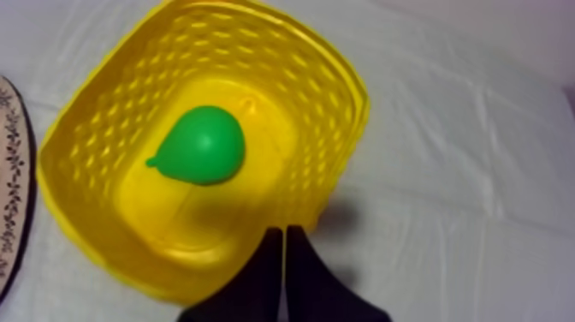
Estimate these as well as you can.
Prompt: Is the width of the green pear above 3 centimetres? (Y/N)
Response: Y

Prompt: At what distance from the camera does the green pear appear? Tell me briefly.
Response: The depth of the green pear is 25.6 centimetres.

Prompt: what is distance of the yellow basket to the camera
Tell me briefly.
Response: Measured from the camera, the yellow basket is 21.5 centimetres away.

